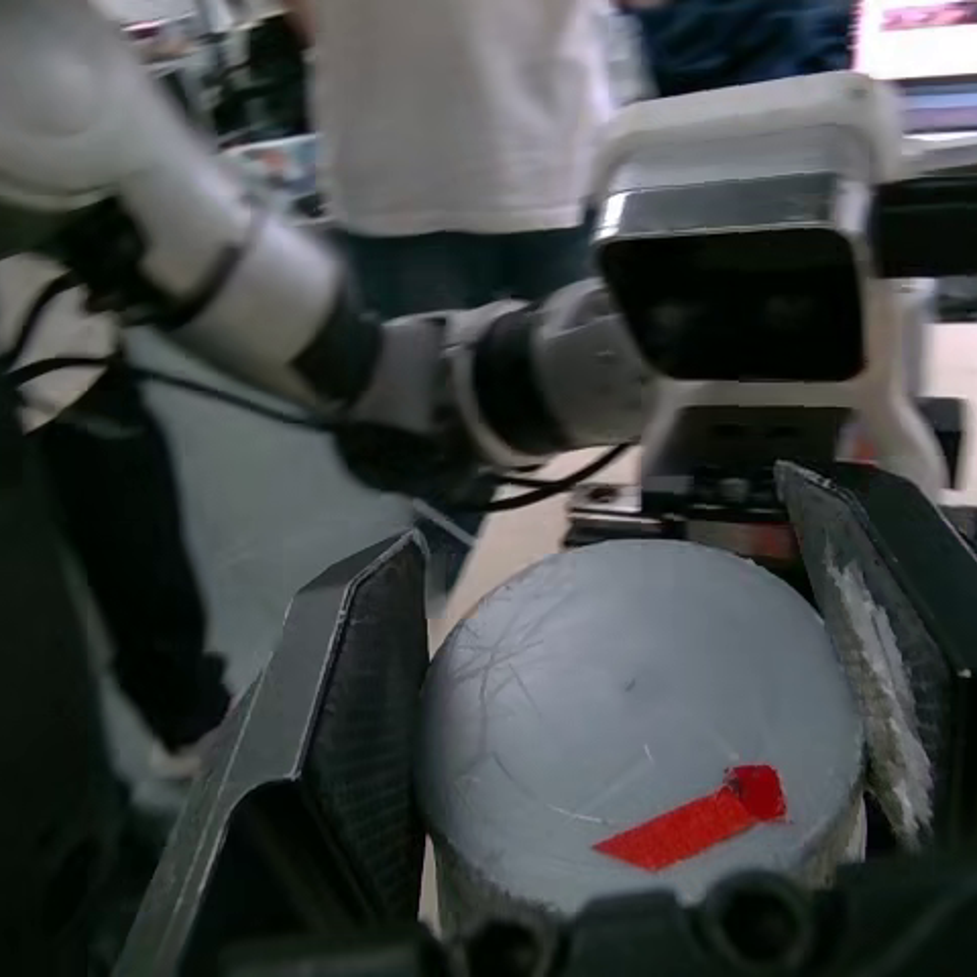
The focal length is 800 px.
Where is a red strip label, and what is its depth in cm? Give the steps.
Position in the image: (750, 802)
Endpoints: (609, 856), (780, 784)
Size in the image = sqrt((780 - 609)^2 + (856 - 784)^2) = 186 px
True size: about 1.7 cm
Depth = focal length * true size / size in the image = 800 * 1.7 / 186 = 7.3 cm
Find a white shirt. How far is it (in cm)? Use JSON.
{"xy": [465, 110], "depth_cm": 96.4}
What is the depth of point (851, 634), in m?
0.08
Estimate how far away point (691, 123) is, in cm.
13.1
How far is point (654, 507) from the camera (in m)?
0.16
